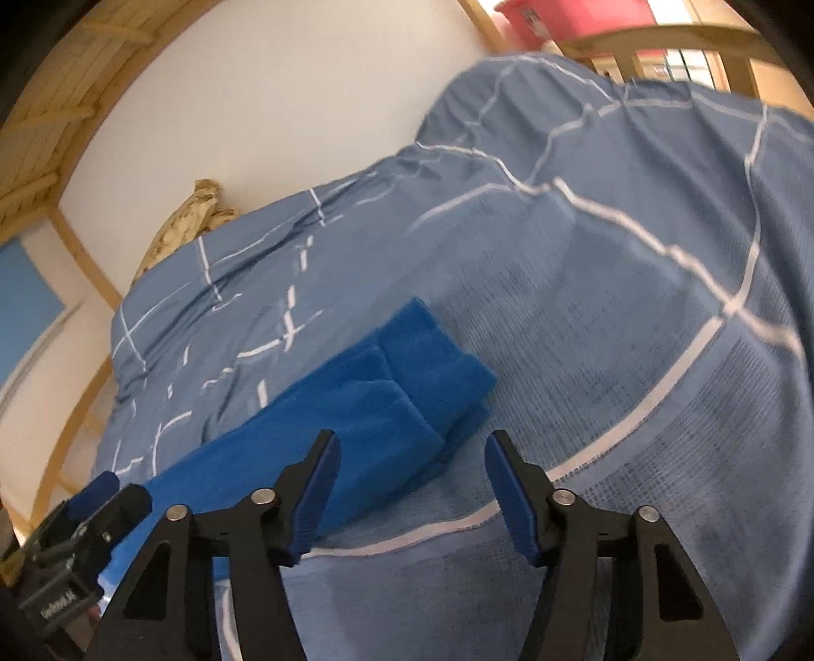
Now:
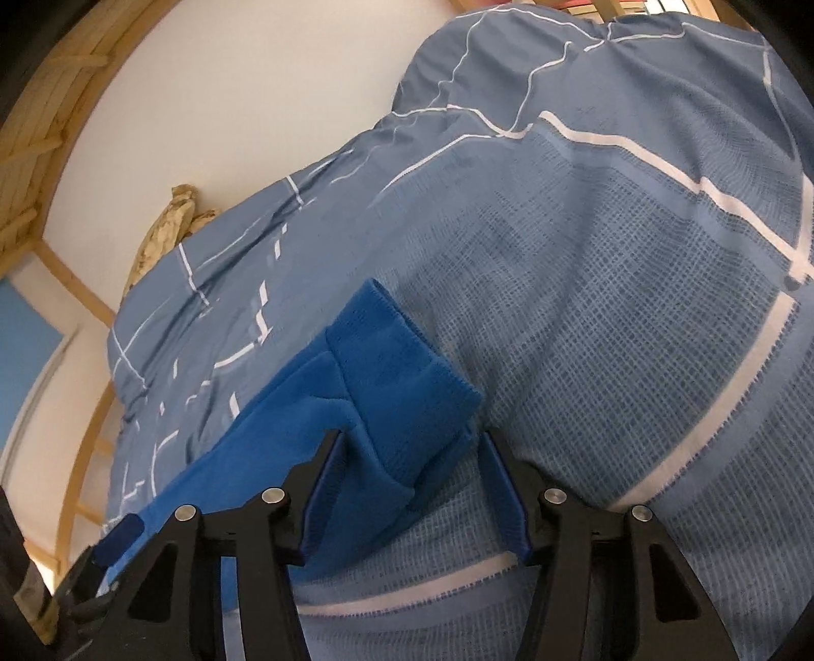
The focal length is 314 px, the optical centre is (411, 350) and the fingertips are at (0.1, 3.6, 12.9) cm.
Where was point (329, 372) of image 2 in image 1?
[376, 361]
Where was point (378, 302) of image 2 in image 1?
[422, 312]
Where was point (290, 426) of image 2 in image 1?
[336, 405]
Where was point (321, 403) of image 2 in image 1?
[370, 387]
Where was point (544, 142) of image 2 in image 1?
[554, 204]
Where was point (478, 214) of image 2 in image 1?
[499, 258]
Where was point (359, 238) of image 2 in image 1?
[391, 262]
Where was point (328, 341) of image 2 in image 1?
[377, 338]
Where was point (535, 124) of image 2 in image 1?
[549, 188]
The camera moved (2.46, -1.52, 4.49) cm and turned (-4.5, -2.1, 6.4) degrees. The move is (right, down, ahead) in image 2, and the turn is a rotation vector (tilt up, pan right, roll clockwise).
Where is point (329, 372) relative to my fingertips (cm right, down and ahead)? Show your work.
Same point in image 1: (376, 361)
Lens distortion: small
With the camera's turn undone = (376, 361) rotated by (4.5, 2.1, -6.4) degrees = (388, 340)
Disparity in x = 388 − 329 = 59 px
Pixels from centre = 388 − 411 = -23 px
Depth = (focal length × move right − pixels from centre × move ahead) ÷ disparity = (314 × 2.46 − (-23) × 4.49) ÷ 59 = (772.44 − (-103.27)) ÷ 59 = 875.71 ÷ 59 = 14.8 cm
Right of the camera = (x − centre x) × depth ÷ focal length = (329 − 411) × 14.8 ÷ 314 = -3.9 cm
Down from the camera = (y − centre y) × depth ÷ focal length = (372 − 350) × 14.8 ÷ 314 = 1.0 cm
Offset = (right, down, depth) − fingertips = (-3.9, 1.0, 14.8) − (0.1, 3.6, 12.9) = (-4.0, -2.6, 1.9) cm
If I closed now, would that point be between the fingertips? no
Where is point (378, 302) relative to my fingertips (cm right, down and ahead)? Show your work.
Same point in image 1: (422, 312)
Lens distortion: small
With the camera's turn undone = (422, 312) rotated by (4.5, 2.1, -6.4) degrees = (428, 285)
Disparity in x = 428 − 378 = 50 px
Pixels from centre = 428 − 411 = 17 px
Depth = (focal length × move right − pixels from centre × move ahead) ÷ disparity = (314 × 2.46 − 17 × 4.49) ÷ 50 = (772.44 − 76.33) ÷ 50 = 696.11 ÷ 50 = 13.9 cm
Right of the camera = (x − centre x) × depth ÷ focal length = (378 − 411) × 13.9 ÷ 314 = -1.5 cm
Down from the camera = (y − centre y) × depth ÷ focal length = (302 − 350) × 13.9 ÷ 314 = -2.1 cm
Offset = (right, down, depth) − fingertips = (-1.5, -2.1, 13.9) − (0.1, 3.6, 12.9) = (-1.6, -5.7, 1.0) cm
If I closed now, would that point be between the fingertips? no
